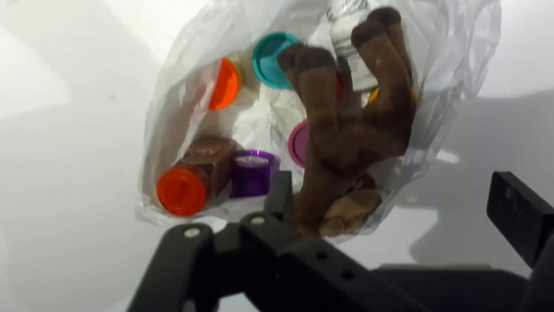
Camera's view: is rightward or leftward the way to push the brown plush toy so it ends up touching the orange lid at pixel x=226, y=85?
[1] leftward
[2] rightward
1
If the robot visits the brown plush toy first and then the orange lid at pixel x=226, y=85, which way does it travel between them, right or left?
[1] left
[2] right
1
If a hand at the photo's centre retreats from the red-orange lid at pixel x=181, y=191, does it go left or right?
[1] right
[2] left
1
